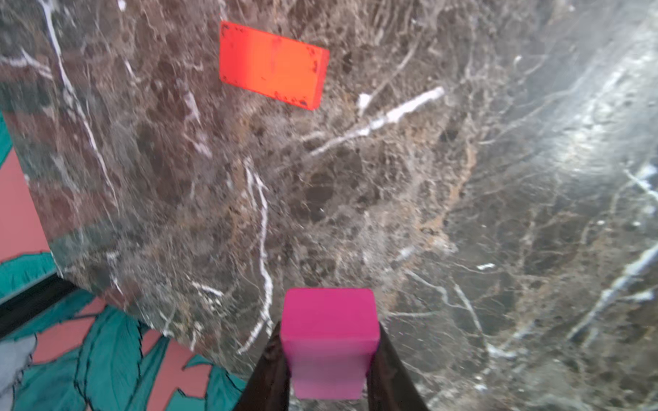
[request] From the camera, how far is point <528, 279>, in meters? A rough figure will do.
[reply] 0.15 m.
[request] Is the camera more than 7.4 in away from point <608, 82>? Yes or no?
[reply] No.
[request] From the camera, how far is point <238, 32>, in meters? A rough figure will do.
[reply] 0.13 m.
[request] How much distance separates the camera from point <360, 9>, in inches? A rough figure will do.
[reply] 5 in.
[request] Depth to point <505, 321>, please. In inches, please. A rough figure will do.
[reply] 7 in.
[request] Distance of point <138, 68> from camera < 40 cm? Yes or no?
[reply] Yes.
